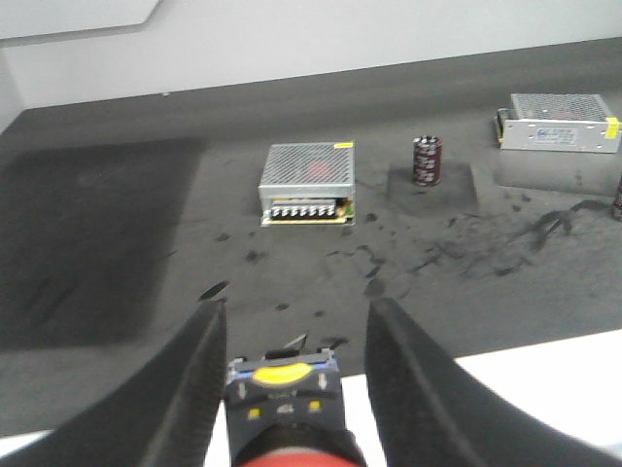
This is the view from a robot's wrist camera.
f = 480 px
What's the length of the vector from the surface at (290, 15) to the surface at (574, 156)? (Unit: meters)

0.546 m.

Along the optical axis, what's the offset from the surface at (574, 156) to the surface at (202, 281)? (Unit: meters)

-0.147 m.

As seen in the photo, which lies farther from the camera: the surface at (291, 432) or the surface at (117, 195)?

The surface at (117, 195).

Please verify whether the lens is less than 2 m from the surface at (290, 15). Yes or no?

Yes.

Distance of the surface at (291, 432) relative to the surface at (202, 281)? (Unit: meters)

0.335 m.

